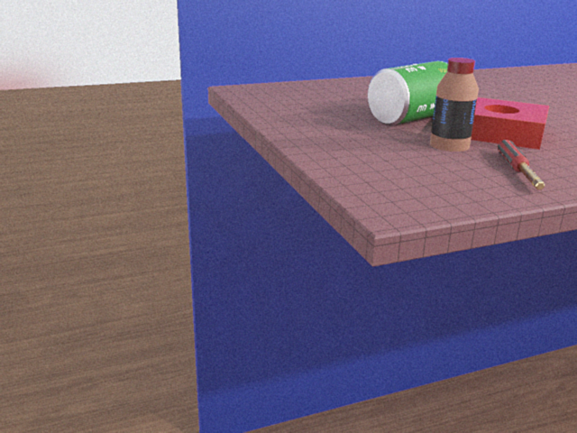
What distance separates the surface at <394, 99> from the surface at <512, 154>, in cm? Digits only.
18.0

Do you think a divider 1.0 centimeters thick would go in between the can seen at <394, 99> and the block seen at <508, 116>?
Yep.

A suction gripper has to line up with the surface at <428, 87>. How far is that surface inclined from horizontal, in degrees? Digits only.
65

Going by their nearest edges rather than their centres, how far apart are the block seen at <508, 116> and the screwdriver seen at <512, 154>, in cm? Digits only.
3.3

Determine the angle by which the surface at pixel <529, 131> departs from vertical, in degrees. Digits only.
0

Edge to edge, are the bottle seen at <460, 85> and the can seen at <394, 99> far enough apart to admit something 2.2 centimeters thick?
Yep.

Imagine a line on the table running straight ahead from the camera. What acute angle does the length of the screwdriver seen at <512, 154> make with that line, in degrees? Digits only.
1

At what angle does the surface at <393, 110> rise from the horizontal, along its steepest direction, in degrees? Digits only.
90

